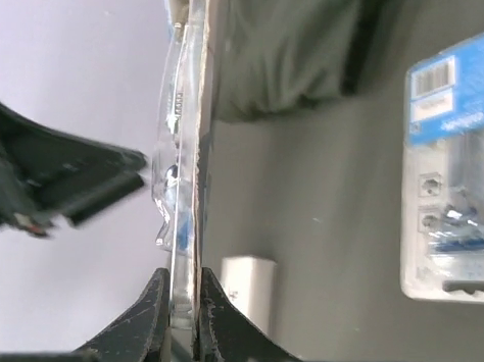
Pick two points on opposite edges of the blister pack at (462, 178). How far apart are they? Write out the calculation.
Real size ≈ 19.0 cm
Opposite edges: (462, 42), (462, 300)
Size in pixels = 300 - 42 = 258 px
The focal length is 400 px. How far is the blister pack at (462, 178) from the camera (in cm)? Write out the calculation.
Depth = focal length · real size / size in pixels = 400 · 19.0 / 258 = 29.5 cm
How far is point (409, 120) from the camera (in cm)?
31.8
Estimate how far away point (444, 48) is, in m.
0.328
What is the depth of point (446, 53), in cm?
30.4
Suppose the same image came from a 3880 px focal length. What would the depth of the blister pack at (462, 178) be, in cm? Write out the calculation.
Depth = focal length · real size / size in pixels = 3880 · 19.0 / 258 = 285.7 cm
